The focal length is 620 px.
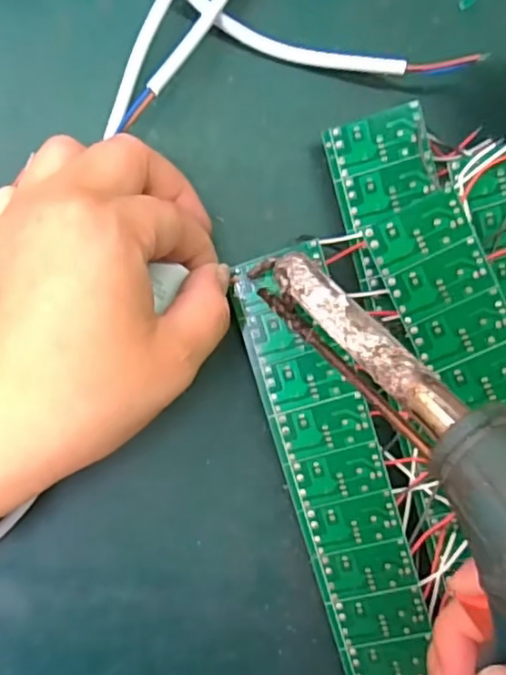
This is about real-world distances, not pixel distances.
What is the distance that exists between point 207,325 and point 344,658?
0.500 ft

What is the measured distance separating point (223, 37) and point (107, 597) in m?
0.23

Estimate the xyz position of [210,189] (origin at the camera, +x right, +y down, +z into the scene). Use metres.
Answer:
(-0.019, -0.058, 0.257)

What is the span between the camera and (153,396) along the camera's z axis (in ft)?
0.62

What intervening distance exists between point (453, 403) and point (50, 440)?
0.371 feet

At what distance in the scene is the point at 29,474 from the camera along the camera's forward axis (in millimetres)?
173

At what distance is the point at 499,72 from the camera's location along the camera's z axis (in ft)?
0.93

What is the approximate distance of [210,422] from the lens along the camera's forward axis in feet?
0.82

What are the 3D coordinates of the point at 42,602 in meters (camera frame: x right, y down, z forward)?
(-0.084, 0.106, 0.230)

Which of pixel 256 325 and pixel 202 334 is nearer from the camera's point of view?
pixel 202 334

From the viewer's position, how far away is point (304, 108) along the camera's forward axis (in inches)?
10.58

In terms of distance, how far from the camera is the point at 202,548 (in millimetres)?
248

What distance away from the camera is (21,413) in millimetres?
169

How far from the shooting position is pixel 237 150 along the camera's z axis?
0.26m

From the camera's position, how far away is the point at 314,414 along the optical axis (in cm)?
24.6

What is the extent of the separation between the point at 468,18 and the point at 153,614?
0.28m

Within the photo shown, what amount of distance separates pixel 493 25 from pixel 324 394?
0.566ft

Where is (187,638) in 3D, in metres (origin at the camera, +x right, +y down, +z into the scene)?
(-0.028, 0.126, 0.244)

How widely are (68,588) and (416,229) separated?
193mm

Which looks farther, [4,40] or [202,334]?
[4,40]
